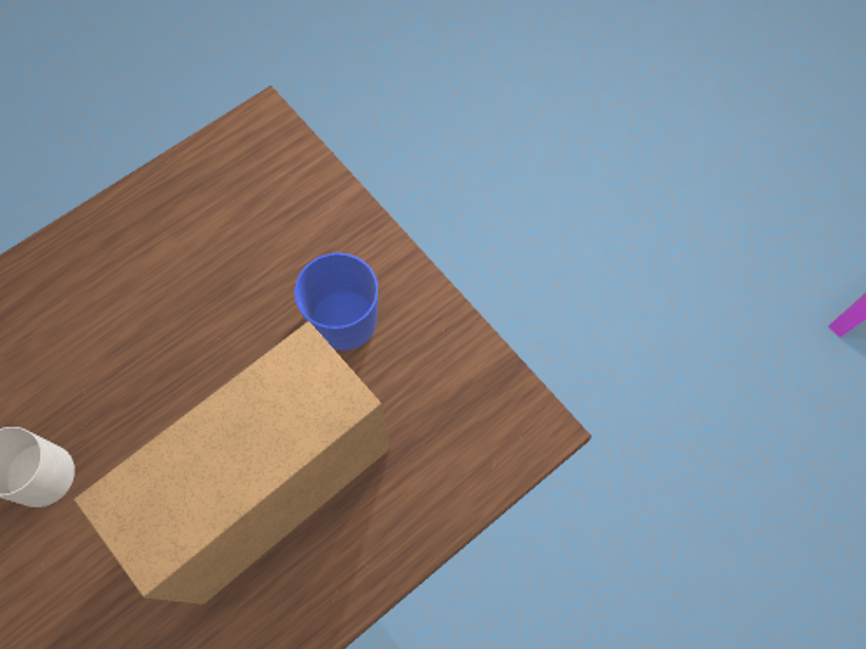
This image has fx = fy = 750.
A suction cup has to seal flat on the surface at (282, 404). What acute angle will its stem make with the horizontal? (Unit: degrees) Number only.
90
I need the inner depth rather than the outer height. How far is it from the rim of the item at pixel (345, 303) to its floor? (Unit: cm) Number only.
8
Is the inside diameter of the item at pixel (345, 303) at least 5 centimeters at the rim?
yes
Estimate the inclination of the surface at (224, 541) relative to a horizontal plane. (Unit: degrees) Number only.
89
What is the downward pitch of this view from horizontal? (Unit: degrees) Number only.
67
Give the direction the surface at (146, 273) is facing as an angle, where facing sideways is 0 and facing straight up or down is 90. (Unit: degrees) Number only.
90
